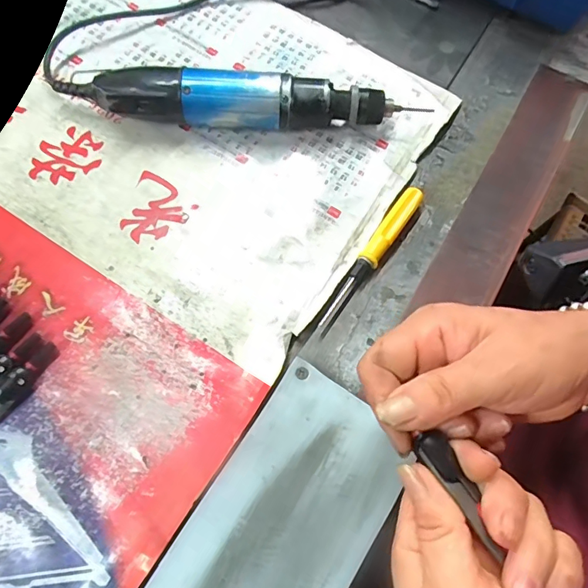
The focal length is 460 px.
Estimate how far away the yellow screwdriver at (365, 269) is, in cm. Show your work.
Opposite edges: (417, 188), (315, 332)
Actual size across the line of sight ~ 12.3 cm
Size in the image = sqrt((417 - 315)**2 + (332 - 188)**2) = 176 px
Depth = focal length * actual size / size in the image = 460 * 12.3 / 176 = 32.1 cm
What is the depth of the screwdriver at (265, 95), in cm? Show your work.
Opposite edges: (53, 88), (431, 112)
Actual size across the line of sight ~ 28.1 cm
Size in the image = sqrt((431 - 53)**2 + (112 - 88)**2) = 379 px
Depth = focal length * actual size / size in the image = 460 * 28.1 / 379 = 34.1 cm
